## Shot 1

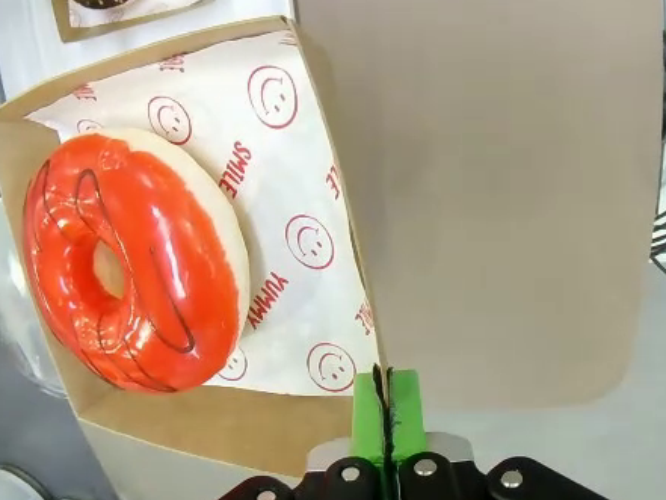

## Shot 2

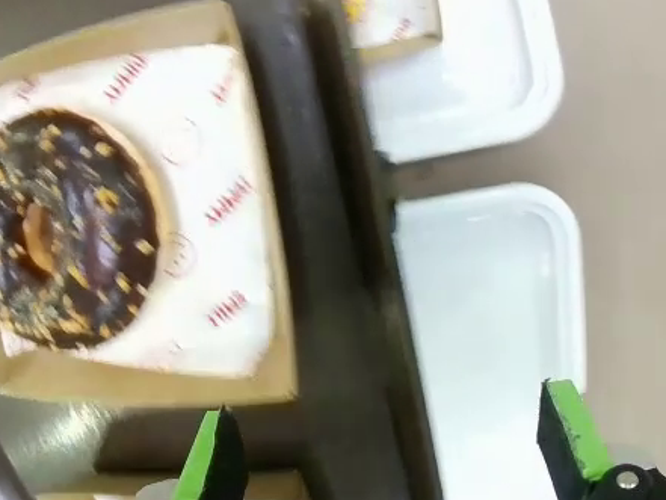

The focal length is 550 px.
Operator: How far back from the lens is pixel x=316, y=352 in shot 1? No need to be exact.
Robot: Approx. 19 cm
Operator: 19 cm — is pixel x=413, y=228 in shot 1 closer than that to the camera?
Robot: No
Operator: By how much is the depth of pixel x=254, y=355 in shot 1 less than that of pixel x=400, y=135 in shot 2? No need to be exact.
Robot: 17 cm
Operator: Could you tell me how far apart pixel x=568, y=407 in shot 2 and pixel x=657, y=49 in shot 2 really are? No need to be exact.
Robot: Approx. 37 cm
